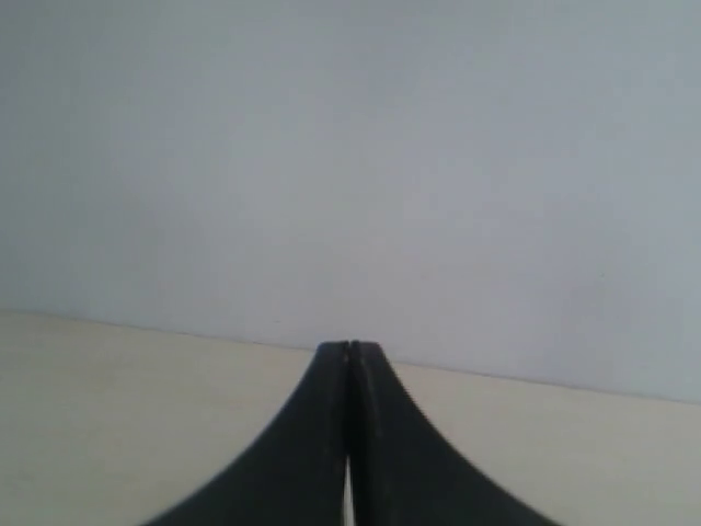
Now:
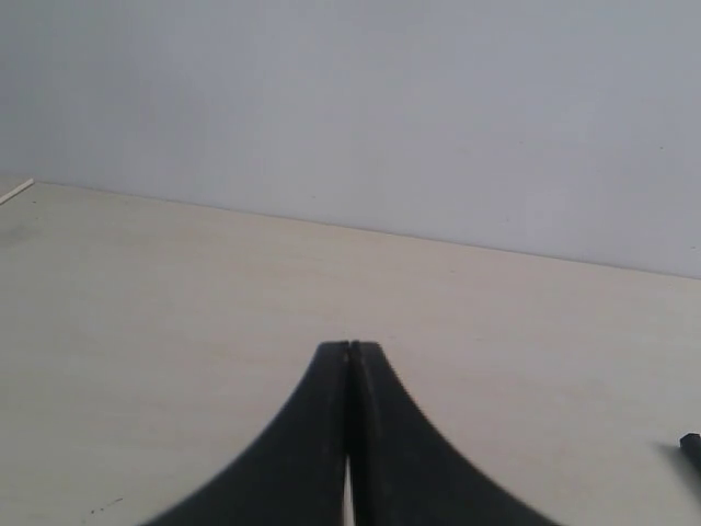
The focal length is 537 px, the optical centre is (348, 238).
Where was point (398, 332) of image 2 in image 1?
hidden
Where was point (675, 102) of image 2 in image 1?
[611, 235]
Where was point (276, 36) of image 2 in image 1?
[247, 175]
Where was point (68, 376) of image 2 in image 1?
out of view
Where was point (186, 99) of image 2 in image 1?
[159, 230]
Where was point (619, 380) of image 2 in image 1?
[585, 512]
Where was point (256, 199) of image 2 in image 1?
[223, 325]
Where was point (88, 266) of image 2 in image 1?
[46, 401]
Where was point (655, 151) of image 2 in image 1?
[598, 278]
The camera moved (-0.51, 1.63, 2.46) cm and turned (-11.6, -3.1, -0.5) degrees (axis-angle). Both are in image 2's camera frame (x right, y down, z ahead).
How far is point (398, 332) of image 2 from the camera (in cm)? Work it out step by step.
Same point in image 1: hidden, so can't triangulate
Estimated depth ≈ 49.0 cm
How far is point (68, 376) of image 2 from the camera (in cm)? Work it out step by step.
Same point in image 1: out of view, so can't triangulate
Estimated depth ≈ 39.2 cm
